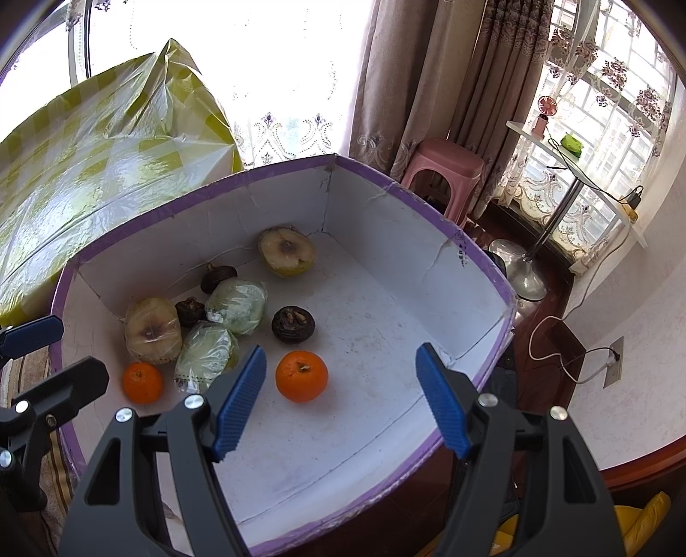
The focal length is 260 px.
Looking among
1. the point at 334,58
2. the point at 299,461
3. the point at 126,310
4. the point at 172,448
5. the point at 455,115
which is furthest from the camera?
the point at 455,115

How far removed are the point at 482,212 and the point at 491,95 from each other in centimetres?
77.8

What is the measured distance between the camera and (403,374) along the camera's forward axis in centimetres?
24.4

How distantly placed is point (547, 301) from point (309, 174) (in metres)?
1.429

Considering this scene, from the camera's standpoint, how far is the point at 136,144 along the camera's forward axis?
273 millimetres

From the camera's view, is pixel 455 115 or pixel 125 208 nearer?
pixel 125 208

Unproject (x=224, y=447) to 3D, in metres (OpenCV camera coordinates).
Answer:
(-0.035, 0.049, 0.062)

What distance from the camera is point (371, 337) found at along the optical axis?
0.265 m

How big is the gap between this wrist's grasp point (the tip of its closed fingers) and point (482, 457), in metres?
0.088

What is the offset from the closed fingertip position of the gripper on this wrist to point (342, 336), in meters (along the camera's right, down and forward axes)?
(-0.001, 0.017, 0.133)

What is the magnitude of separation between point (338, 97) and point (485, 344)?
1.043 meters

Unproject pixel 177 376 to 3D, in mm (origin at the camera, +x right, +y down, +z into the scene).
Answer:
(-139, 80, 182)

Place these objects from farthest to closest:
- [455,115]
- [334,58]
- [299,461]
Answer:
[455,115], [334,58], [299,461]

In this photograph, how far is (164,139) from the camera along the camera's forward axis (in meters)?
0.276

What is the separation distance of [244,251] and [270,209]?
5.9cm

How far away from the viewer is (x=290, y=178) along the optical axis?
25.7 cm

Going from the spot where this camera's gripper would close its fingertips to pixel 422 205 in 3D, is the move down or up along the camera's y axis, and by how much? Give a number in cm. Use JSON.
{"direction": "up", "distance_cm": 10.8}

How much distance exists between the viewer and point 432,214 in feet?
0.740

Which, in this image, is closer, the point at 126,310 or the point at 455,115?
the point at 126,310

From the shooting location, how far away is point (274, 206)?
0.895 ft

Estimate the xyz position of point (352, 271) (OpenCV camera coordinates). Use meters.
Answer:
(0.012, -0.013, 0.315)

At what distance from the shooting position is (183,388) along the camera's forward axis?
0.177 meters

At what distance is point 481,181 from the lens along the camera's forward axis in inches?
46.45

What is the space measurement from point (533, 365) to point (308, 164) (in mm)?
1153

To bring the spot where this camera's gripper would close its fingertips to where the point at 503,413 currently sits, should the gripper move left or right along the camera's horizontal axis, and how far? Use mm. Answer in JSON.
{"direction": "right", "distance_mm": 49}

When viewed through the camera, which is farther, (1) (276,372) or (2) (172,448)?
(1) (276,372)

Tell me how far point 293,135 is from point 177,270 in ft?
3.063
